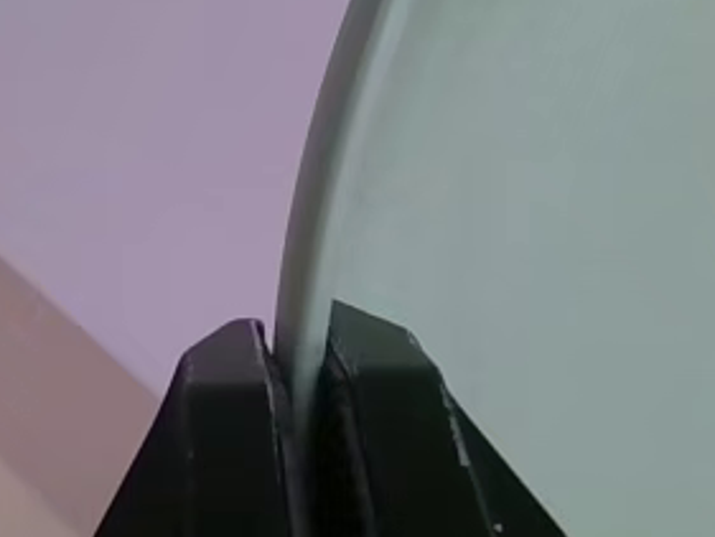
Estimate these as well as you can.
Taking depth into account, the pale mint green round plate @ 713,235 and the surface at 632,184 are 1.8 cm apart.
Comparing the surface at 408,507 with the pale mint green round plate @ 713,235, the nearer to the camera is the surface at 408,507.
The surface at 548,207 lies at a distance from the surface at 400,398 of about 5.2 cm.
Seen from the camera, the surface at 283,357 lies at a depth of 8.4 cm.
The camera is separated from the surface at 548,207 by 12.3 cm.
